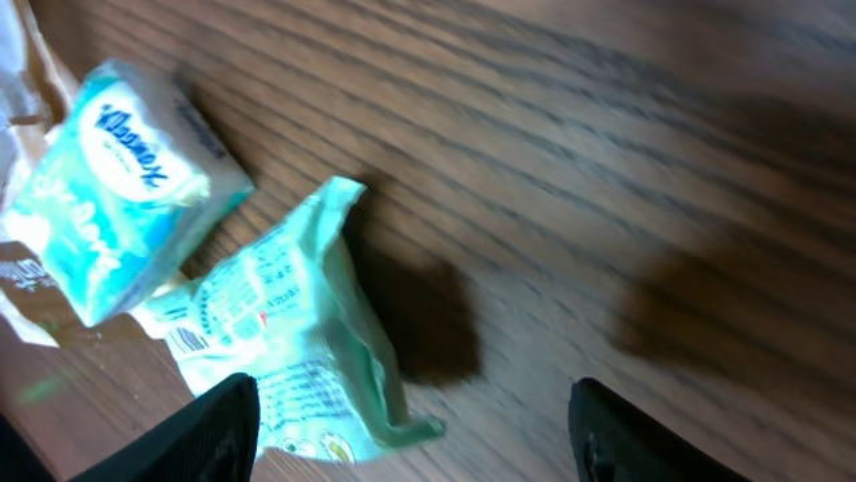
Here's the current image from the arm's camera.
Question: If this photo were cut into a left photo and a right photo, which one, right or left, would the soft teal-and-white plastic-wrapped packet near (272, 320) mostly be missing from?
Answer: Right.

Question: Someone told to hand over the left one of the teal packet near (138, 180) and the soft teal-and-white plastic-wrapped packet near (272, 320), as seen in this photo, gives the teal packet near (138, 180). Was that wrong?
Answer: No.

